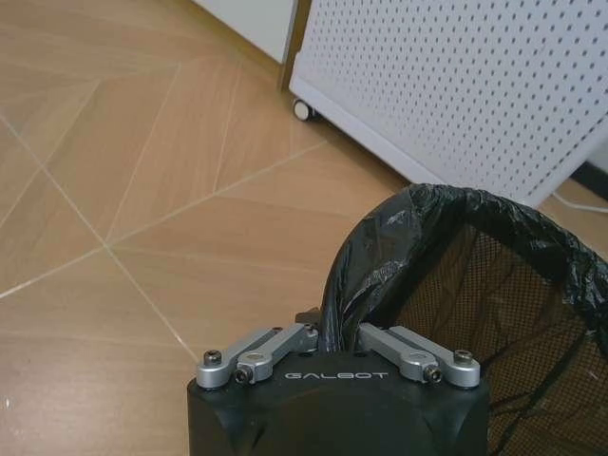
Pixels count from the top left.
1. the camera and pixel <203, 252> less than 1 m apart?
Yes
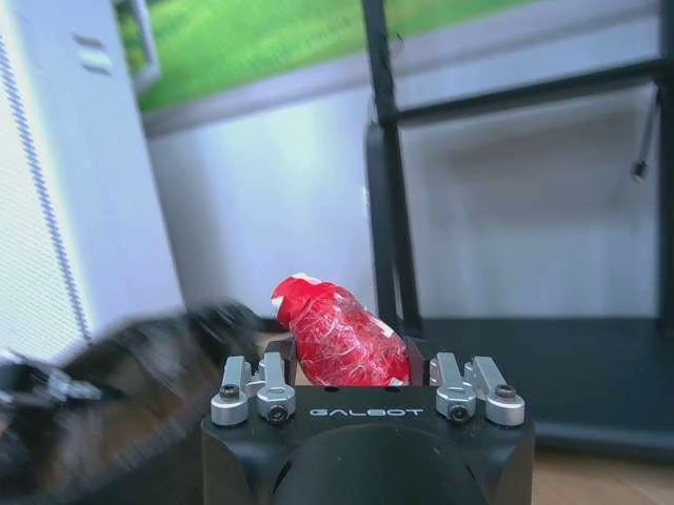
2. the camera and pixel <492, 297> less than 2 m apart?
Yes
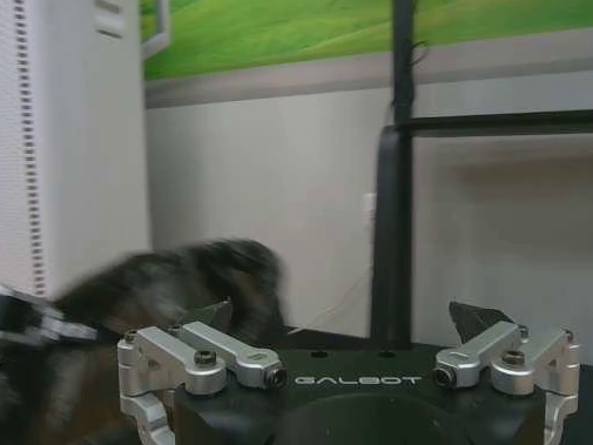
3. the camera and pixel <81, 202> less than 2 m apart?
Yes
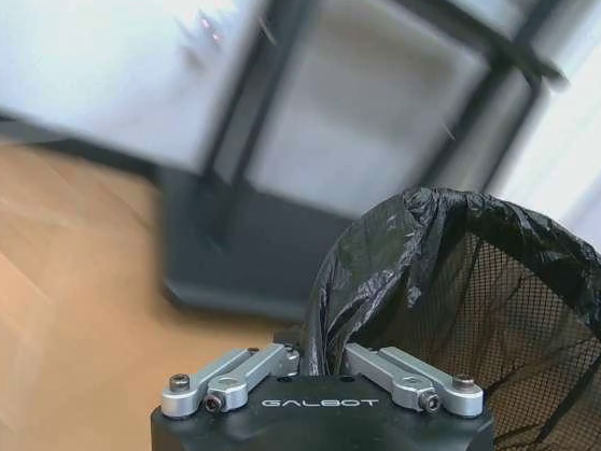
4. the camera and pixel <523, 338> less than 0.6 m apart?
Yes
